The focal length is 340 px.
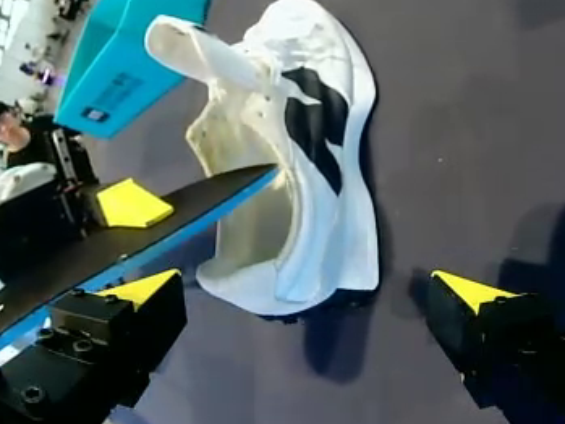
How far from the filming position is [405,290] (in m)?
0.23

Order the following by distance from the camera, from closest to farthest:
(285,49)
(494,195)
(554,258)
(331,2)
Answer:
(554,258) → (494,195) → (285,49) → (331,2)

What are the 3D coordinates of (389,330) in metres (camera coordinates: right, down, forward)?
(0.077, 0.091, 0.236)

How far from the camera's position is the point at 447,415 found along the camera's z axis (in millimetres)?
195

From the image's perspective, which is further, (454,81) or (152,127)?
(152,127)

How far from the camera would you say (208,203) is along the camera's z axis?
0.17m

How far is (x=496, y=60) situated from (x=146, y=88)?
50.6 cm

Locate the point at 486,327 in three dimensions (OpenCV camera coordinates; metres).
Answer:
(0.047, 0.030, 0.068)

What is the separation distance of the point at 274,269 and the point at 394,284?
0.10 metres

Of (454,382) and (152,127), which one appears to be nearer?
(454,382)

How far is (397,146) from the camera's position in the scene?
0.25m

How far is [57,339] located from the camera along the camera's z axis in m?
0.07

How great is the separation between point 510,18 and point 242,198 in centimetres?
23.9

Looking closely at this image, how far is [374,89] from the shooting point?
0.27 m

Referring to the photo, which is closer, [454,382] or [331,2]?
[454,382]

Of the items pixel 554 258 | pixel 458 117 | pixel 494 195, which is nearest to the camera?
pixel 554 258

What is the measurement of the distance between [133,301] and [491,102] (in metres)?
0.24

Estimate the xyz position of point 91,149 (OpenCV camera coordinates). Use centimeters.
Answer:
(-51.1, -14.4, 79.5)

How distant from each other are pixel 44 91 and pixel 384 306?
8022mm

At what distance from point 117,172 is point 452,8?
24.73 inches

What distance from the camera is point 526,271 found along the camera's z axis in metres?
0.18

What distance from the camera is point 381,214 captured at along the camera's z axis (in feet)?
0.83

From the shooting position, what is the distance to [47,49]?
550.8 centimetres
